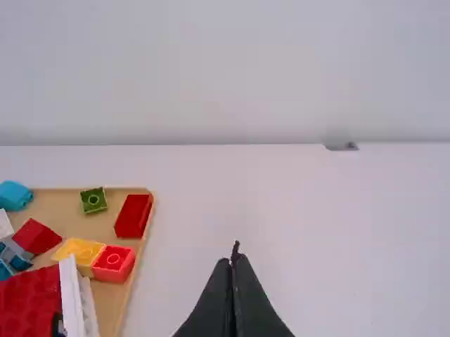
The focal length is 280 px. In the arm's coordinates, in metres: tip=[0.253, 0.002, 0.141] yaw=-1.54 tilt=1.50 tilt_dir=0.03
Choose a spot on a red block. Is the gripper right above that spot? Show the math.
Red block: at (114, 262)
Spot straight below the gripper: below the image
Gap right in the image ≈ -0.124 m
Gap up in the image ≈ 0.136 m
Image right, in the arm's axes = (cos(yaw), sin(yaw)) = (cos(-1.54), sin(-1.54)) = (0.031, -1.000)
Image up, in the arm's axes = (-sin(yaw), cos(yaw)) = (1.000, 0.031)
Move = gap right · image right + gap up · image up = -0.124 · (0.031, -1.000) + 0.136 · (1.000, 0.031) = (0.132, 0.128) m
Goal = tip + move = (0.253, 0.002) + (0.132, 0.128) = (0.385, 0.130) m
Length of the move = √(0.132² + 0.128²) = 0.184 m
Lined up (within 0.02 m)? 0.184 ≥ 0.02, so no
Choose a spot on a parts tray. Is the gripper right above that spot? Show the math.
Parts tray: at (63, 213)
Spot straight below the gripper: below the image
Gap right in the image ≈ -0.237 m
Gap up in the image ≈ 0.237 m
Image right, in the arm's axes = (cos(yaw), sin(yaw)) = (cos(-1.54), sin(-1.54)) = (0.031, -1.000)
Image up, in the arm's axes = (-sin(yaw), cos(yaw)) = (1.000, 0.031)
Move = gap right · image right + gap up · image up = -0.237 · (0.031, -1.000) + 0.237 · (1.000, 0.031) = (0.230, 0.244) m
Goal = tip + move = (0.253, 0.002) + (0.230, 0.244) = (0.483, 0.246) m
Length of the move = √(0.230² + 0.244²) = 0.335 m
Lined up (within 0.02 m)? 0.335 ≥ 0.02, so no
